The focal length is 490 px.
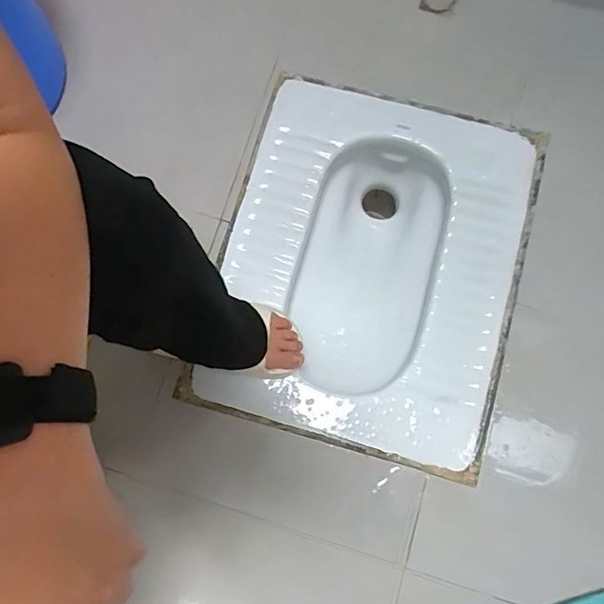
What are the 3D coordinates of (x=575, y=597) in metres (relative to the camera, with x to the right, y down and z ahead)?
(0.353, 0.382, 0.630)

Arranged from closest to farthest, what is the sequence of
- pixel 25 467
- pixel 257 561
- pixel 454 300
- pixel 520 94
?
pixel 25 467 → pixel 257 561 → pixel 454 300 → pixel 520 94

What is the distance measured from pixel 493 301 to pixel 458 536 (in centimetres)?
33.1

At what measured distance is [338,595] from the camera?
2.121 ft

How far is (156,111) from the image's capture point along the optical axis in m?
1.123

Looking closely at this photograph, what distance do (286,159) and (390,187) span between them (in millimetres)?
224

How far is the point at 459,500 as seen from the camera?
66.8 centimetres

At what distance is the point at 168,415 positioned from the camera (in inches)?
27.32

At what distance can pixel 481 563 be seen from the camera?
65.1cm

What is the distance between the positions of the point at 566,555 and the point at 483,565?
10.7 cm

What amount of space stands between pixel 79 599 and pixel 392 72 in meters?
1.190

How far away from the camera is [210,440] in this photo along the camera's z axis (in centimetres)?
69.1

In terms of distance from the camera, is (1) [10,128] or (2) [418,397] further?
(2) [418,397]

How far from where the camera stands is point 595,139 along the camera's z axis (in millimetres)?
1022

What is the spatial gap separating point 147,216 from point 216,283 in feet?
0.368

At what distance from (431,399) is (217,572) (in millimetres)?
380

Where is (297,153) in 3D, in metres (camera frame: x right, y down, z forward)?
(-0.008, -0.239, 0.788)

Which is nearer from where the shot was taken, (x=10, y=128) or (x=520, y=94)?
(x=10, y=128)

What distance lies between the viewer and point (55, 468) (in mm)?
217

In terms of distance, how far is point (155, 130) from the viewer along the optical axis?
1.145 m

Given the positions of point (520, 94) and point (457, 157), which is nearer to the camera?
point (457, 157)

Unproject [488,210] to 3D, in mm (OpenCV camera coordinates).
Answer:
(293, -144, 767)

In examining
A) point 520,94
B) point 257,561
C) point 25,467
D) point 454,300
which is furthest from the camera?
point 520,94
